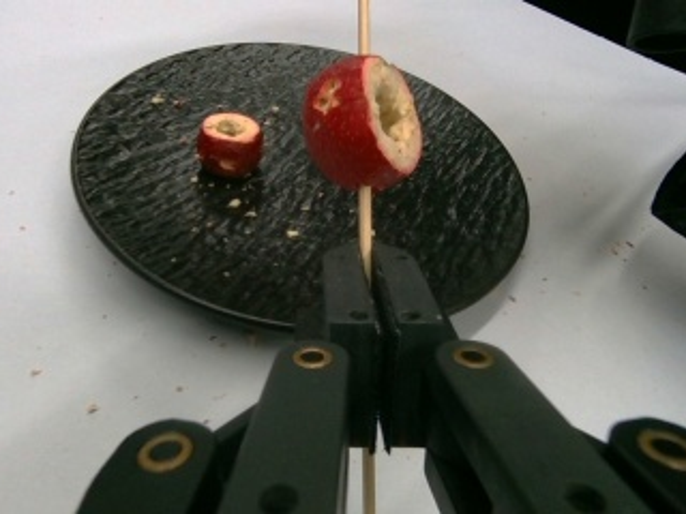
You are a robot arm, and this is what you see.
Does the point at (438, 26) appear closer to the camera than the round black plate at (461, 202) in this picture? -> No
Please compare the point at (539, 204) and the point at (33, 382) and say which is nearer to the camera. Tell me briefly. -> The point at (33, 382) is closer.
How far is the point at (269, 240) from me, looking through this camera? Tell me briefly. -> 19.0 cm, roughly.
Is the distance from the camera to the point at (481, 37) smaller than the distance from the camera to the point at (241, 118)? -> No
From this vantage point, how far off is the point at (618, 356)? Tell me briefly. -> 20.0 cm or so.
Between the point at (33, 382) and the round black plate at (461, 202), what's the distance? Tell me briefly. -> About 18.9 cm.
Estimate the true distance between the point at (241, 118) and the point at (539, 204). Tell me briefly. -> Best guess: 16.6 cm.
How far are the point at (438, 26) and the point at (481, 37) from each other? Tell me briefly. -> The distance is about 3.9 cm.
